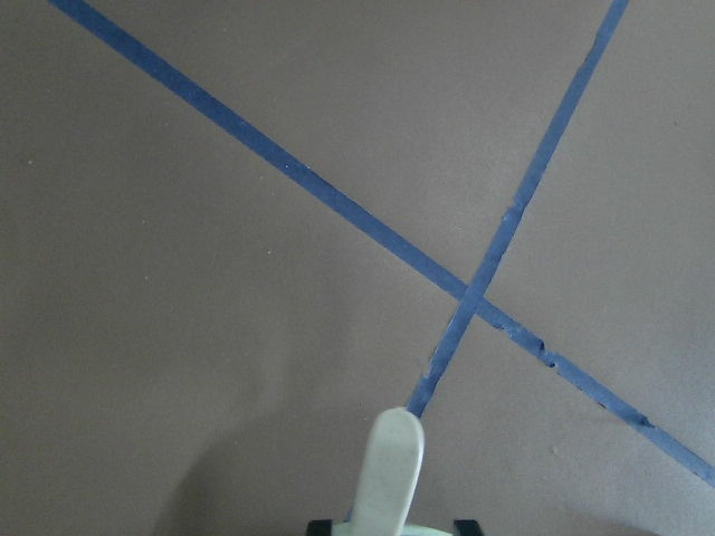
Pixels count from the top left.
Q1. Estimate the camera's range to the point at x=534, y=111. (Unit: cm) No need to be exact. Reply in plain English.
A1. The estimated depth of the point at x=534, y=111 from the camera is 30 cm.

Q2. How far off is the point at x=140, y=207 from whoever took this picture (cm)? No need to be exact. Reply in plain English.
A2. Seen from the camera, the point at x=140, y=207 lies at a depth of 22 cm.

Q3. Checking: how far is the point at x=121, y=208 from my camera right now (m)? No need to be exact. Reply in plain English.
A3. The point at x=121, y=208 sits 0.22 m from the camera.

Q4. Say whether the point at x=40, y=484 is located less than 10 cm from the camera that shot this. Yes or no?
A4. no

